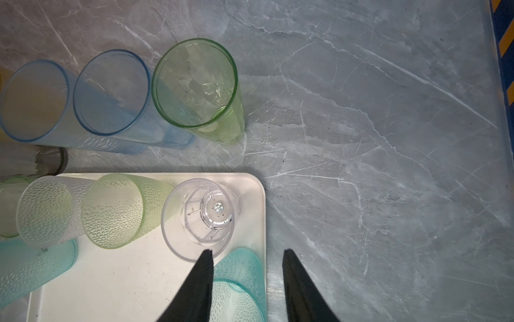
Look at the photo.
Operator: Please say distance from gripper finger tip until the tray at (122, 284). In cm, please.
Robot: Estimated at 31.5 centimeters.
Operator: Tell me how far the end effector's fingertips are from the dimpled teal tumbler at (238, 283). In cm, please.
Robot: I'd put it at 9.1 centimeters.
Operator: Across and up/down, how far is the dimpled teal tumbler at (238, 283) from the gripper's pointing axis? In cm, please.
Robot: The gripper should go 1.0 centimeters left and 8.3 centimeters down.
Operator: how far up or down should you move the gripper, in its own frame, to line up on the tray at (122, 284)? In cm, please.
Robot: For the arm to point straight at the tray at (122, 284), its up/down shift in the gripper's frame is 21.4 centimeters down.
